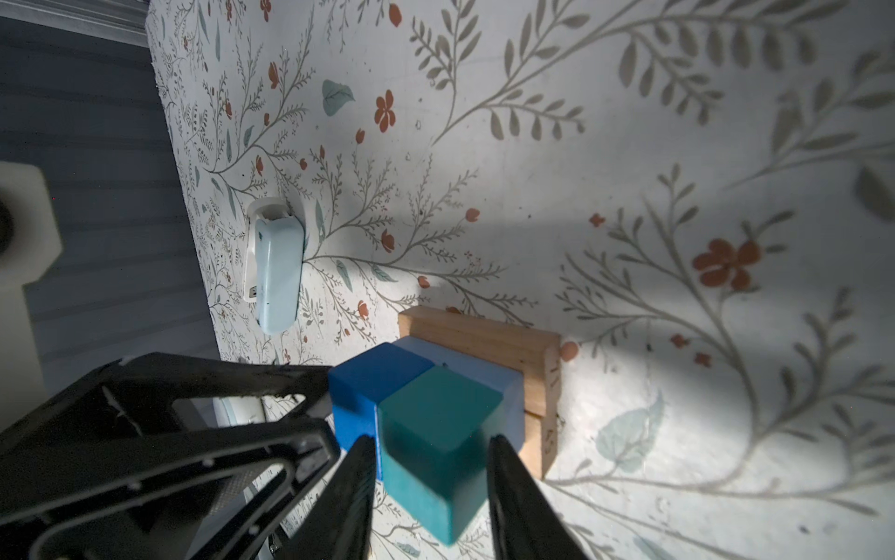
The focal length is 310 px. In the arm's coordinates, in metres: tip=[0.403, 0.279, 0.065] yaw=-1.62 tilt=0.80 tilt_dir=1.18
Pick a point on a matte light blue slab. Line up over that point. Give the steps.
Matte light blue slab: at (514, 411)
Where the gripper would land: (428, 452)
Error right in the image ~ 0.011 m
Error up in the image ~ 0.003 m
Image right, in the arm's axes = (cos(yaw), sin(yaw)) = (cos(-1.62), sin(-1.62)) = (-0.049, -0.999)
Image up, in the arm's axes = (-sin(yaw), cos(yaw)) = (0.999, -0.049)
Move = error right * image right + error up * image up = 0.011 * (-0.049, -0.999) + 0.003 * (0.999, -0.049) = (0.002, -0.011) m
New position = tip + move = (0.403, 0.279) + (0.002, -0.011) = (0.405, 0.268) m
Length of the move = sqrt(0.002**2 + (-0.011)**2) = 0.011 m
Lined up already (within 0.02 m)? 0.011 < 0.02, so yes
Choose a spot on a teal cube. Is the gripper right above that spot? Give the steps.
Teal cube: at (437, 411)
Where the gripper would land: (428, 452)
Error right in the image ~ -0.001 m
Error up in the image ~ 0.011 m
Image right, in the arm's axes = (cos(yaw), sin(yaw)) = (cos(-1.62), sin(-1.62)) = (-0.049, -0.999)
Image up, in the arm's axes = (-sin(yaw), cos(yaw)) = (0.999, -0.049)
Move = error right * image right + error up * image up = -0.001 * (-0.049, -0.999) + 0.011 * (0.999, -0.049) = (0.011, 0.000) m
New position = tip + move = (0.403, 0.279) + (0.011, 0.000) = (0.414, 0.279) m
Length of the move = sqrt(0.011**2 + 0.000**2) = 0.011 m
Lined up (within 0.02 m)? 0.011 < 0.02, so yes
